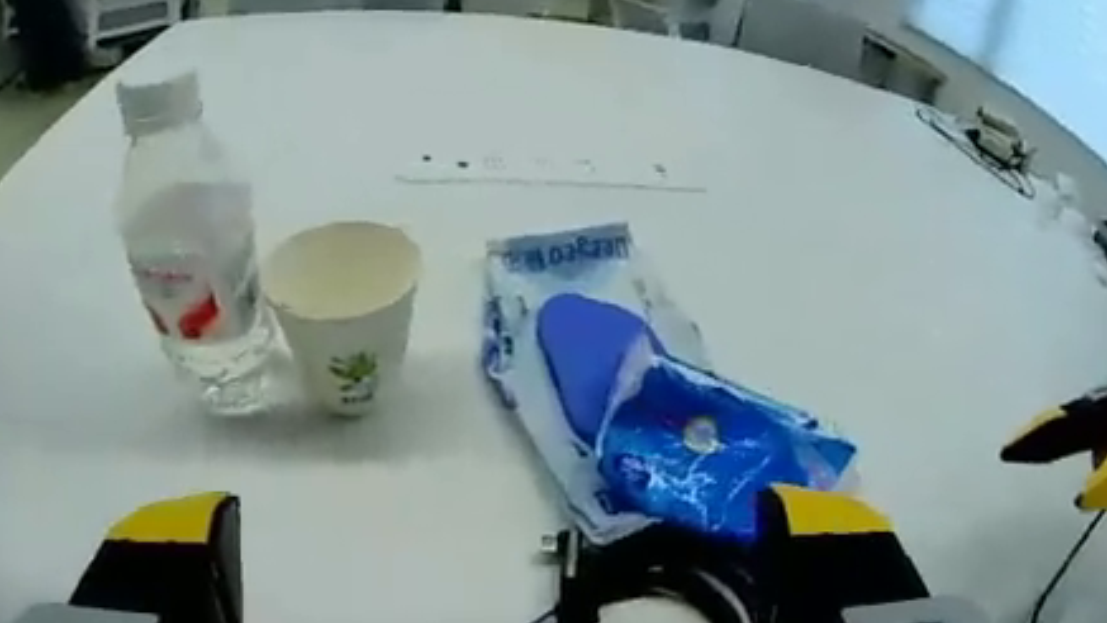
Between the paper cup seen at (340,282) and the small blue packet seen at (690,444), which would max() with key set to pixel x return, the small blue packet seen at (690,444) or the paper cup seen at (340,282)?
The small blue packet
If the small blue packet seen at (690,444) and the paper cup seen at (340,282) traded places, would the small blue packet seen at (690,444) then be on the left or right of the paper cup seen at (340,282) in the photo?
Left
